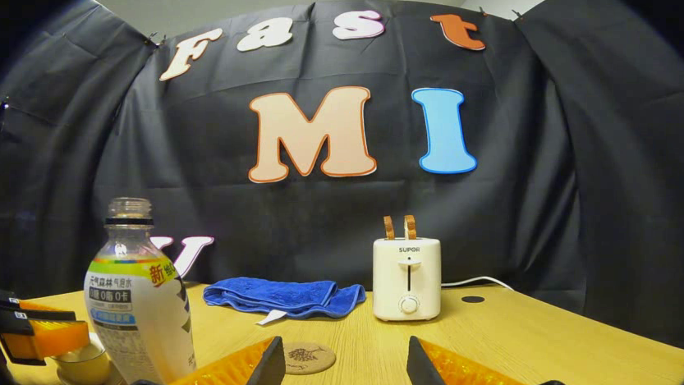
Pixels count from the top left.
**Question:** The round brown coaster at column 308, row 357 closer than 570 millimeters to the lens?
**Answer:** yes

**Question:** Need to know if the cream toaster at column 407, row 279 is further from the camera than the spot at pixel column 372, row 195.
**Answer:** no

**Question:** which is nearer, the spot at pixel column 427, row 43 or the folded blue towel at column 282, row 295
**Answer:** folded blue towel at column 282, row 295

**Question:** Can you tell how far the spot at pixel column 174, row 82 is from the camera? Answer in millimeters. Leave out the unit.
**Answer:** 937

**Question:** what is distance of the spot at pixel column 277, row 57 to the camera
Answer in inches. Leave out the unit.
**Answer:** 34.1

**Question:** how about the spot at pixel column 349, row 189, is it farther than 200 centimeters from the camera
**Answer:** no

